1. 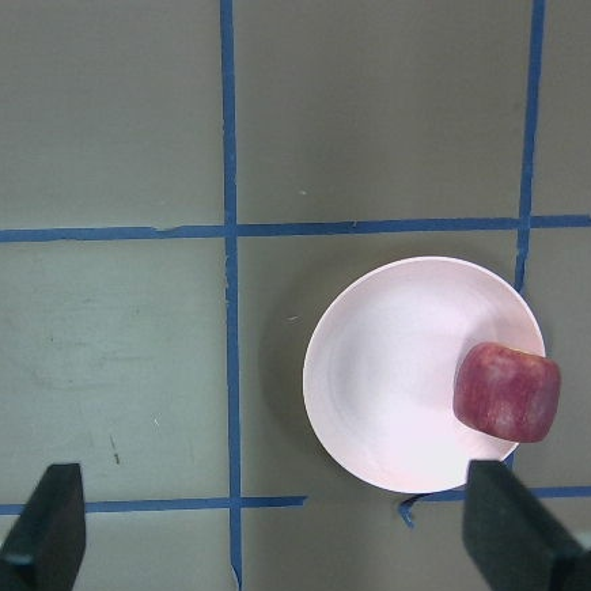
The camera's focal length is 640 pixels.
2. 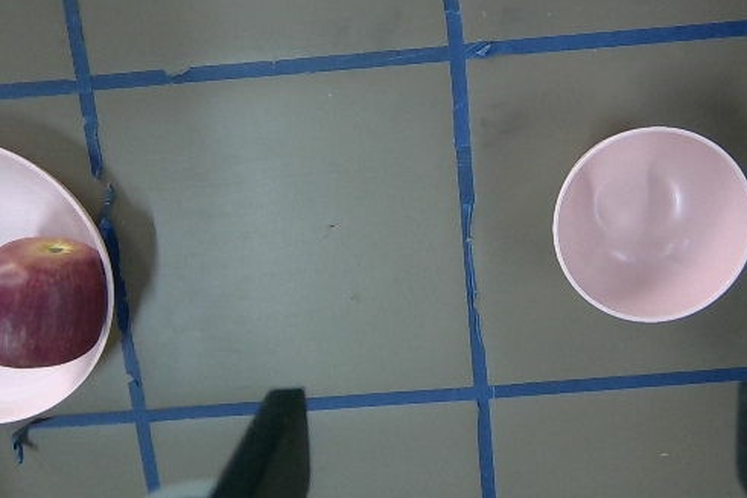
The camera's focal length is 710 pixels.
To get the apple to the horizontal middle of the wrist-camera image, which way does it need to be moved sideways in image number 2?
right
